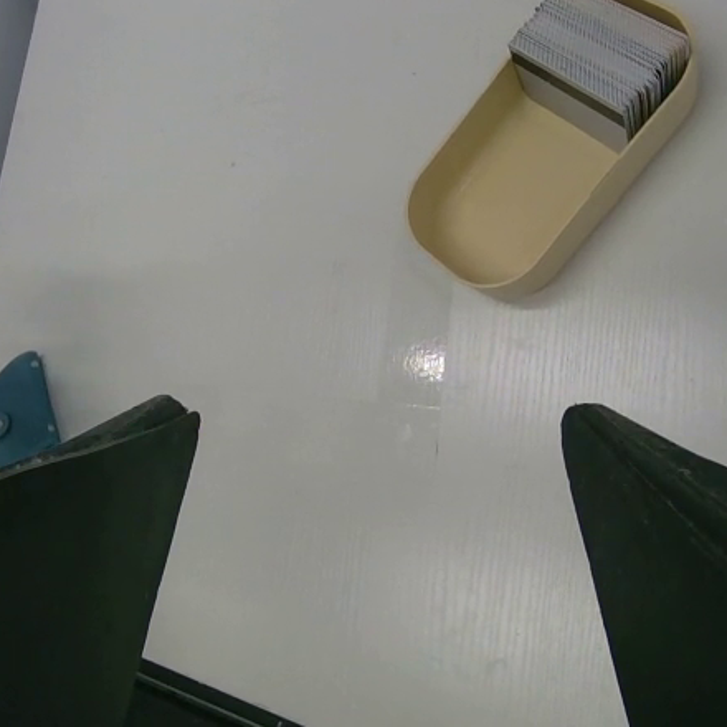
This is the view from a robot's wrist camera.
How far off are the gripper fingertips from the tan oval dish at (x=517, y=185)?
It measures 300 mm.

